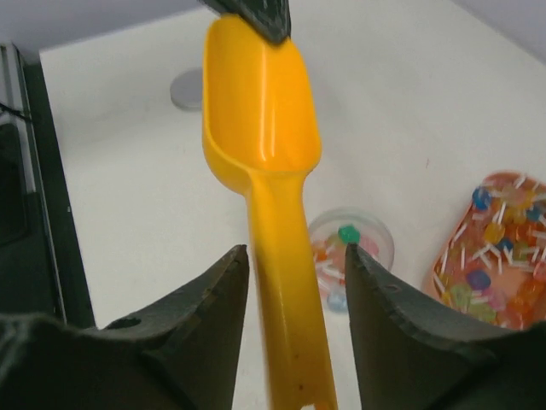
Let me know the depth of the spot at x=29, y=47. Measure in m.

0.669

How much distance separates the camera from the spot at x=270, y=19? Measure in m.

0.220

I'd like to know which is nearer the camera: the spot at x=516, y=309 or the spot at x=365, y=373.

spot at x=365, y=373

In three-dimensional space, how far apart are the spot at x=50, y=237 and the spot at x=516, y=309? Measure in m.

0.492

Estimate the camera's range to the spot at x=246, y=63. Measure in m.

0.214

What distance is the spot at x=389, y=48 from the camera at? Measure in m.

0.585

What depth would a depth sensor at the camera report for the spot at x=50, y=237? Measure in m.

0.431

